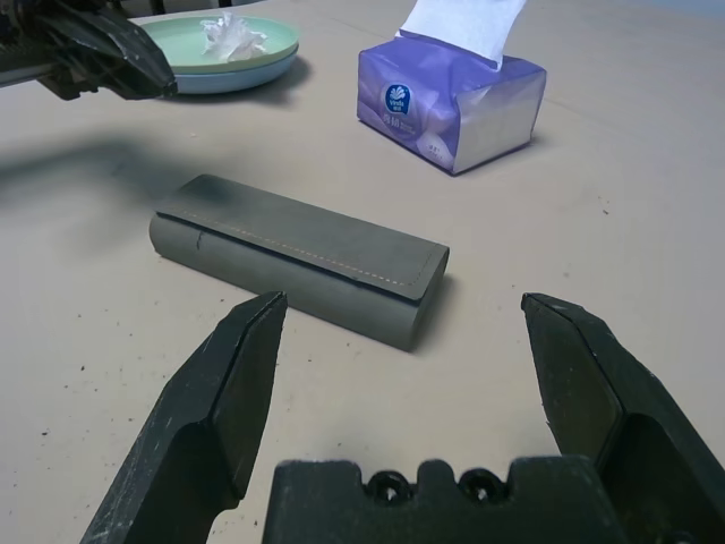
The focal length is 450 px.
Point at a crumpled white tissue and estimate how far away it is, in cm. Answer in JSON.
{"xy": [232, 34], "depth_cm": 39.0}
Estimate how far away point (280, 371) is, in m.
0.19
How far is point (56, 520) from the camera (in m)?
0.14
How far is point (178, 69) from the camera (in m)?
0.38
